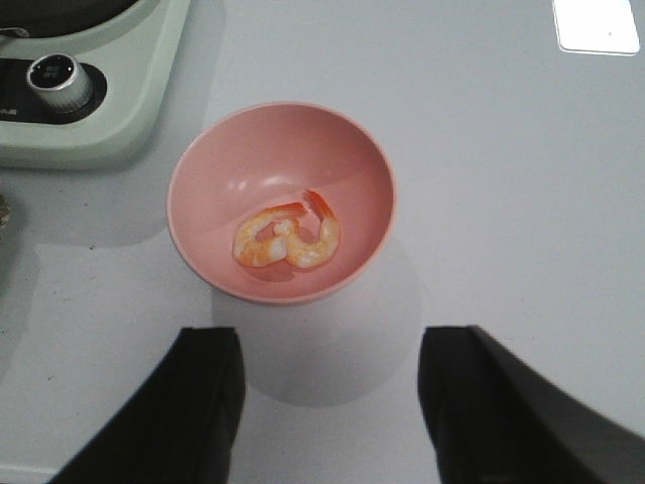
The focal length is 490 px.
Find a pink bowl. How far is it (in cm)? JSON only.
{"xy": [256, 160], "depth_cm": 33.8}
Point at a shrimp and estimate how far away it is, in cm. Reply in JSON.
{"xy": [254, 252], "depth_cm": 31.9}
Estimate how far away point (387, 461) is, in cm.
28.4
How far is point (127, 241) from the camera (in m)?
0.346
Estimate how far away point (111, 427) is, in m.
0.082
